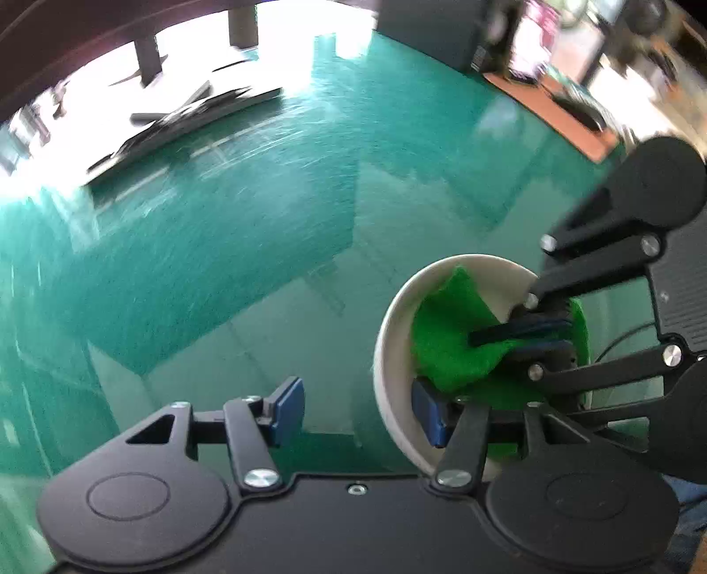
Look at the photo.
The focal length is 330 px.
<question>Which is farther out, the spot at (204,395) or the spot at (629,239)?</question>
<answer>spot at (204,395)</answer>
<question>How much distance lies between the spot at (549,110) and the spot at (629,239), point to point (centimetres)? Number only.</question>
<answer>44.5</answer>
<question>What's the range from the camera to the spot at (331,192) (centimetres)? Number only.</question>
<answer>23.3</answer>
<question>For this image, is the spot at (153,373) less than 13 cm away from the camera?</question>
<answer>nope</answer>
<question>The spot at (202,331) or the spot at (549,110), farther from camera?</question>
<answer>spot at (549,110)</answer>
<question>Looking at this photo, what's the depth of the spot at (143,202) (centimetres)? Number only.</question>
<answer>21.0</answer>
